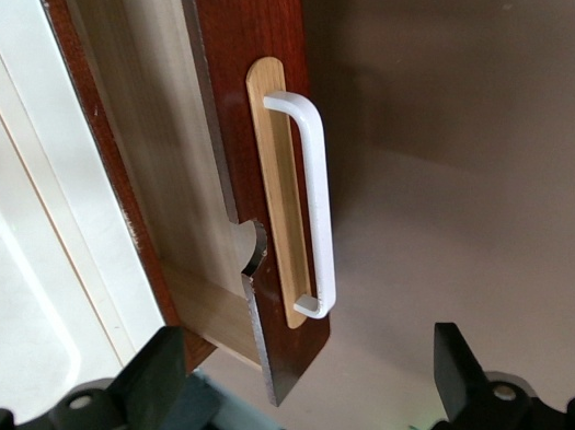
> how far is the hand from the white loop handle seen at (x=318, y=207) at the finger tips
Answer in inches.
About 4.2 inches.
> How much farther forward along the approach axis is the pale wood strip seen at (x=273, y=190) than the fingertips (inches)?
Around 4.3 inches to go.
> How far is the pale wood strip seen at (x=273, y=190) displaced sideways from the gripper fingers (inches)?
It comes to 1.1 inches left.
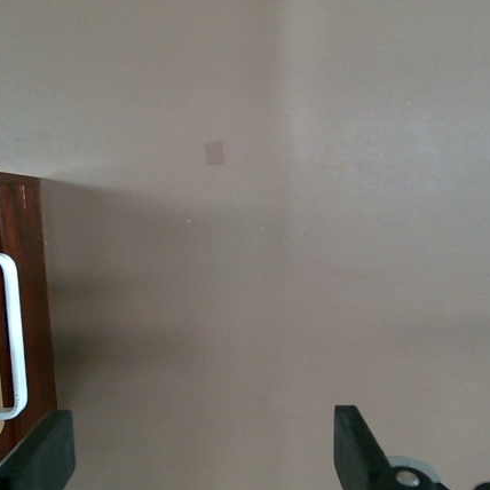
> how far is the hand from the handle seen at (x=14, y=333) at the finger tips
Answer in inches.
About 13.6 inches.
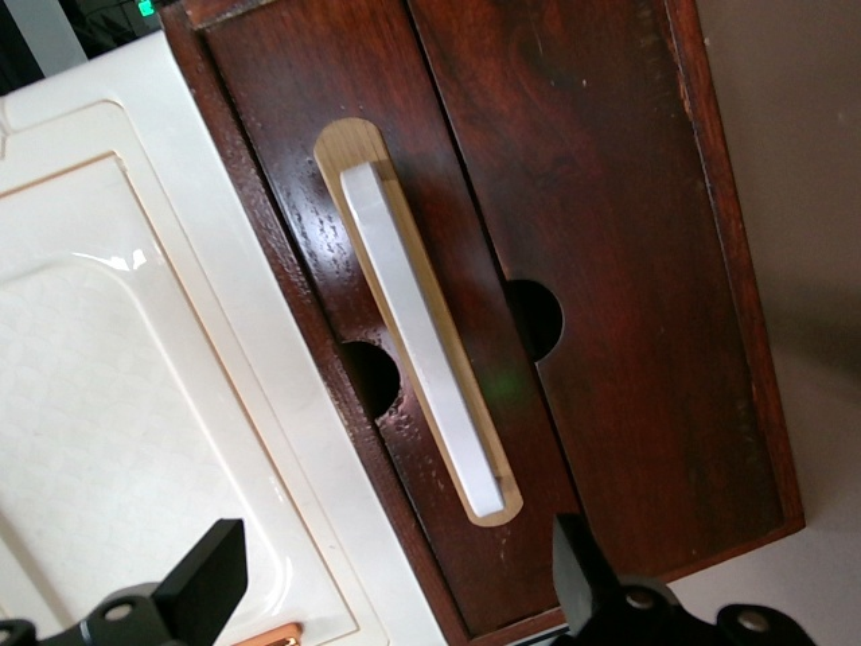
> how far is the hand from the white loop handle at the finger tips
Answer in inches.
About 2.6 inches.
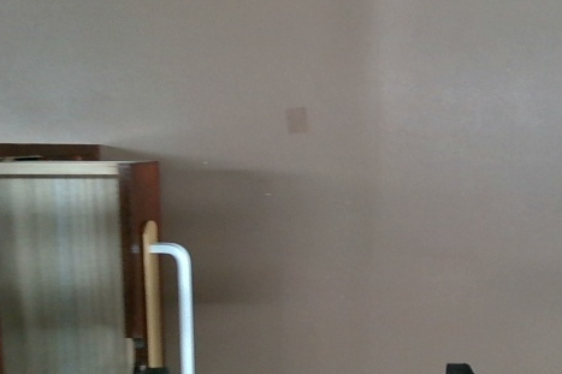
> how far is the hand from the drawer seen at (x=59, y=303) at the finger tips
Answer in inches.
About 14.1 inches.
